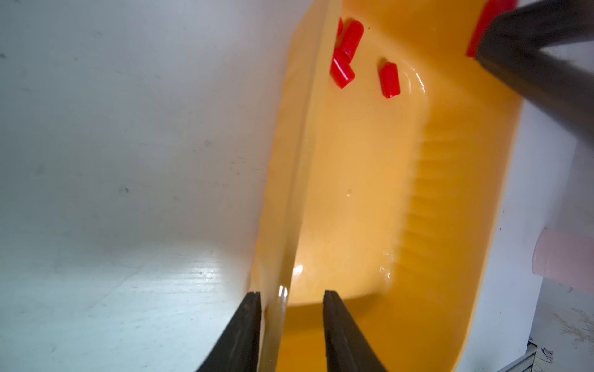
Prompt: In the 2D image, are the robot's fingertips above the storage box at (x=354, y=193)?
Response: No.

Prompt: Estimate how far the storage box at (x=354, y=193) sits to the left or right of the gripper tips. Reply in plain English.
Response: 1.9 inches right.

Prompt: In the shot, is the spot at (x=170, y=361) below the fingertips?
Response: Yes.

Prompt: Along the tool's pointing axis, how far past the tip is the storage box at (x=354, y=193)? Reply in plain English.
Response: It's 3.2 inches.

